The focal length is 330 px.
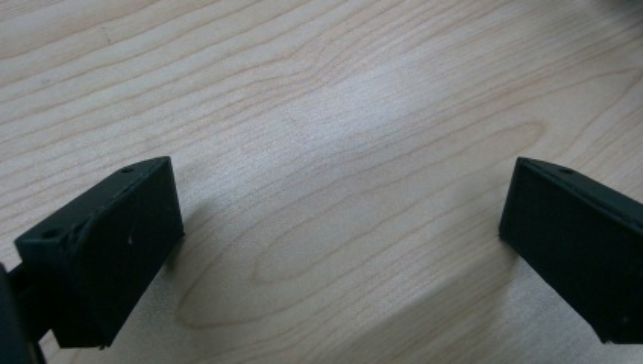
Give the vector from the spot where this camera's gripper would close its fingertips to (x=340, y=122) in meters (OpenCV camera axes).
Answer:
(0.002, -0.016, 0.005)

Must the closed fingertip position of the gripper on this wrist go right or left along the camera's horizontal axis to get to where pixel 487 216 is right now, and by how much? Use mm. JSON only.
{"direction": "right", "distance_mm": 47}

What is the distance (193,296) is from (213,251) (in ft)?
0.04

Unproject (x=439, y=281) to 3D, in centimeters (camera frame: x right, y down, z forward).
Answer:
(3.4, 2.9, 9.5)

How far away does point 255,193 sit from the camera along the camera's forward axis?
0.337 ft

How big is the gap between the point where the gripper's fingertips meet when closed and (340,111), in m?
0.02

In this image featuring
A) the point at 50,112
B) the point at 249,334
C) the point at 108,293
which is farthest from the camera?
the point at 50,112

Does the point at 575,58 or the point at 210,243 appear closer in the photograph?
the point at 210,243

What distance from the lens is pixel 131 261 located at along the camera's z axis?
6.7 centimetres

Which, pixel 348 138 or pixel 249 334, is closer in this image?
pixel 249 334

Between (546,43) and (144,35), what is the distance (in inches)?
6.06

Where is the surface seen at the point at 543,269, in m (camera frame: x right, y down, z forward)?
(0.051, 0.020, 0.075)

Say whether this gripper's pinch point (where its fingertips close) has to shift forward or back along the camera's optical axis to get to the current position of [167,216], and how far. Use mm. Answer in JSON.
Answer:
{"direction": "back", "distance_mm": 28}

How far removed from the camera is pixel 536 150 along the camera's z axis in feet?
0.36

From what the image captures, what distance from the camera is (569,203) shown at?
69 mm

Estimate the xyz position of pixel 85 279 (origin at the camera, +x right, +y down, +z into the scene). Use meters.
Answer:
(-0.040, 0.017, 0.056)

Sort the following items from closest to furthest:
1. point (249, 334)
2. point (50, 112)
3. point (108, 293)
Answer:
1. point (108, 293)
2. point (249, 334)
3. point (50, 112)

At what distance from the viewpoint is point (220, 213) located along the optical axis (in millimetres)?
100

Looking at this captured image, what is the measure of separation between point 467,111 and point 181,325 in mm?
113

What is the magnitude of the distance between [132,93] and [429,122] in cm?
10.3

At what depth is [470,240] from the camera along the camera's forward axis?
0.10 m

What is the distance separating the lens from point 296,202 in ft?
0.34

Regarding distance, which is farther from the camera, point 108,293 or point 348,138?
point 348,138

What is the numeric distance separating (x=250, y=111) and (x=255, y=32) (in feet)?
0.11

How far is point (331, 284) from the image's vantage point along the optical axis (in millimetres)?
94

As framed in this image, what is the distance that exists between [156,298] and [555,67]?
15.7cm

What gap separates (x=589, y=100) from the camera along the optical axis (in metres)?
0.12
